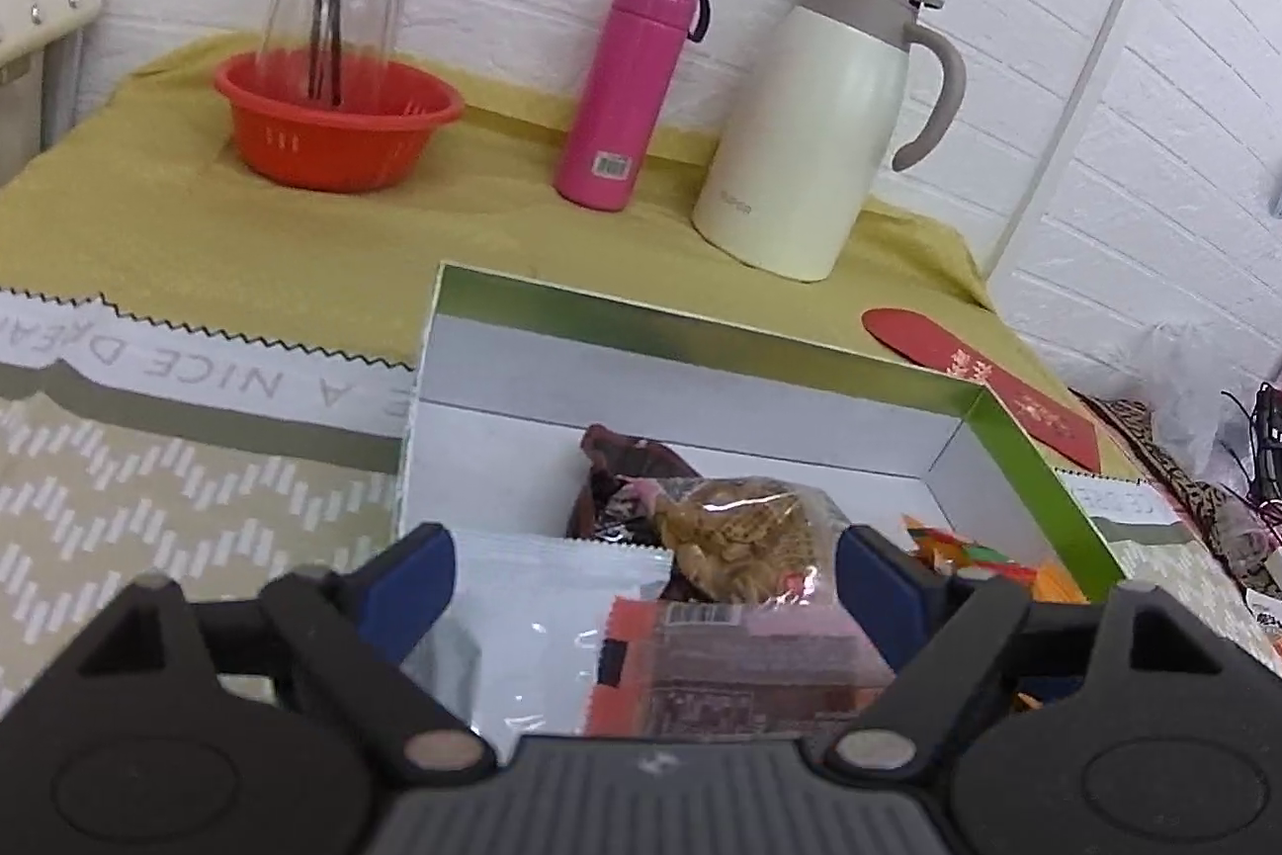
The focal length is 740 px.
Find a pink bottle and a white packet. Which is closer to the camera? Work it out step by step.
Pink bottle: pixel (630, 86), depth ~ 53.2 cm
White packet: pixel (541, 619), depth ~ 19.1 cm
Comparison: 19.1 < 53.2
Answer: white packet
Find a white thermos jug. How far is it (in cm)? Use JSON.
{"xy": [824, 124], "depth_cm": 53.7}
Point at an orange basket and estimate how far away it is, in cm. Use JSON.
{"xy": [340, 124], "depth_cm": 39.3}
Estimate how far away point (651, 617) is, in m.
0.193
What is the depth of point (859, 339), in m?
0.541
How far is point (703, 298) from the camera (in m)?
0.507
